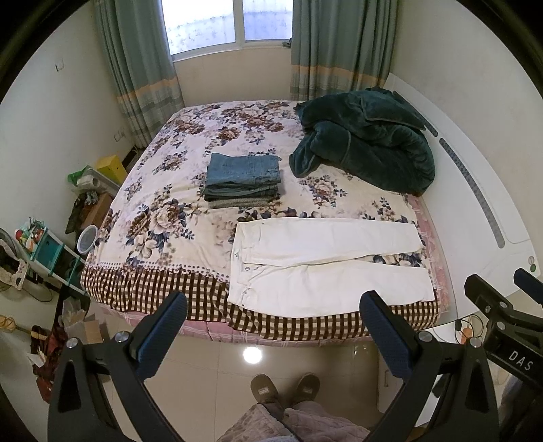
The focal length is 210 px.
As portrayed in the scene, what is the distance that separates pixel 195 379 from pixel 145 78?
102.70 inches

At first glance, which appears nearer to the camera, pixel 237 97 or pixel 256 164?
pixel 256 164

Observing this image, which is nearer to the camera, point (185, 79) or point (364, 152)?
point (364, 152)

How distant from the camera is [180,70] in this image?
1456 mm

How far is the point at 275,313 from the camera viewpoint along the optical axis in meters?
0.67

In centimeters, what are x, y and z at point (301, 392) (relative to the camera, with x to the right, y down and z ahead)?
(14.5, 83.1, 80.0)

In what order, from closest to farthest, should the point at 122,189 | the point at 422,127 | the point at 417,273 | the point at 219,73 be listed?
the point at 417,273 < the point at 422,127 < the point at 122,189 < the point at 219,73

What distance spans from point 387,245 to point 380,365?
0.71 meters

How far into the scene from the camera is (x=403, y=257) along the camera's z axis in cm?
77.7

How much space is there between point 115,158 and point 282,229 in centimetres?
183.1

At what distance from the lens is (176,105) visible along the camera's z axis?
1.72 metres

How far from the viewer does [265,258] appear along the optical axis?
2.568 feet

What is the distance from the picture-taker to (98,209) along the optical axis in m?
1.30

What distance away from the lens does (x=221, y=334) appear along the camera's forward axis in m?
0.66

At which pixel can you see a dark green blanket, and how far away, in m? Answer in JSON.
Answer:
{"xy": [367, 139], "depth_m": 0.948}

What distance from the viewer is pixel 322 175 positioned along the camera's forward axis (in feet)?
3.45

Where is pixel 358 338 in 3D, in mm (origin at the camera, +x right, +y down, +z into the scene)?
(311, 396, 629)

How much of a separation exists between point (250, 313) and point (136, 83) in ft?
7.68
